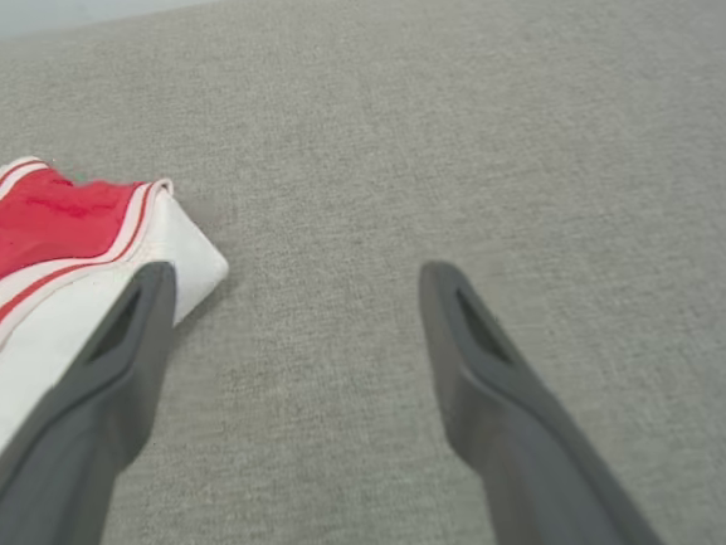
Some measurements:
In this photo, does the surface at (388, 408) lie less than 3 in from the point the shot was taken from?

no

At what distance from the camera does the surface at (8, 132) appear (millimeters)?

288 mm

